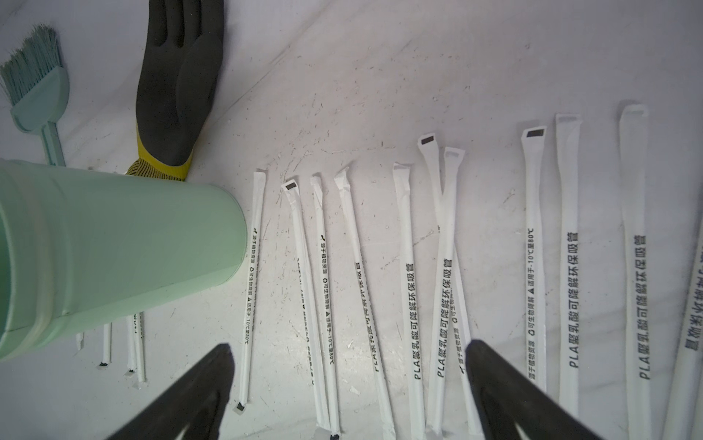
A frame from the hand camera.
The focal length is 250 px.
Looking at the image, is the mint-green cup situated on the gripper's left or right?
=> Left
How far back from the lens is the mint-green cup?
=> Around 14.9 cm
